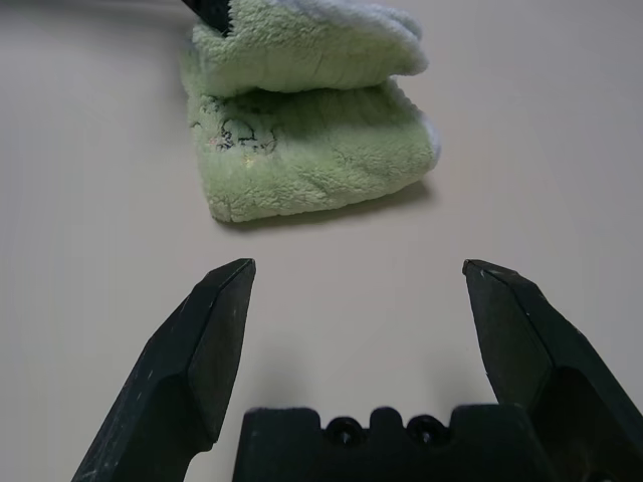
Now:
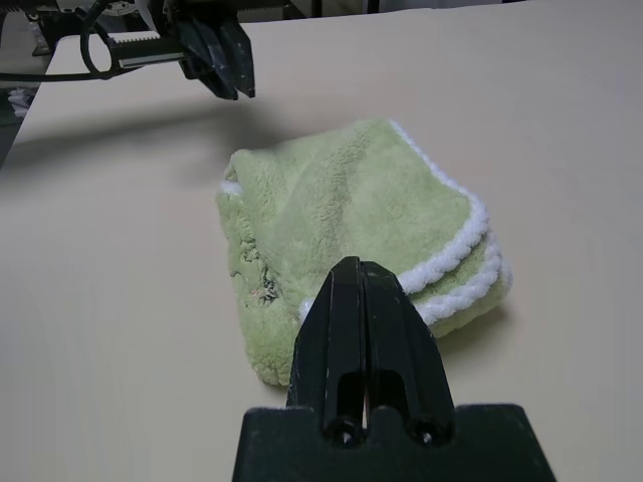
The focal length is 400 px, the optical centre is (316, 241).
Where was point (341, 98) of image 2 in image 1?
out of view
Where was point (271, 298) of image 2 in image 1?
[228, 146]
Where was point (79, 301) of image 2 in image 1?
[33, 130]
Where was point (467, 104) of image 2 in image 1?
[429, 12]
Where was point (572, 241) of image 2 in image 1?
[493, 144]
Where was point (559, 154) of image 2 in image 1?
[500, 72]
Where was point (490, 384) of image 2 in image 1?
[406, 237]
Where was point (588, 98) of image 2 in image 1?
[537, 28]
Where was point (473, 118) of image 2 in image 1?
[432, 26]
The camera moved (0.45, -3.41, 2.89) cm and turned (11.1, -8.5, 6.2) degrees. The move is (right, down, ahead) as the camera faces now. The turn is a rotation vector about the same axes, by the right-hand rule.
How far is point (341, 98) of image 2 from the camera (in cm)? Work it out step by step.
Same point in image 1: out of view, so can't triangulate
Depth ≈ 41.9 cm
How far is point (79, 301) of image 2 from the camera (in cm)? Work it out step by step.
Same point in image 1: (33, 130)
Lens distortion: small
Corrected for the turn = (33, 130) rotated by (-11.1, 8.5, -6.2) degrees = (115, 240)
Parallax in y = 240 - 301 = -61 px
Pixels from centre = 240 - 241 = -1 px
Depth = (focal length * move down - pixels from centre * move ahead) / parallax = (400 * (-3.41) - (-1) * 2.89) / (-61) = (-1364 - (-2.89)) / (-61) = -1361.11 / (-61) = 22.3 cm
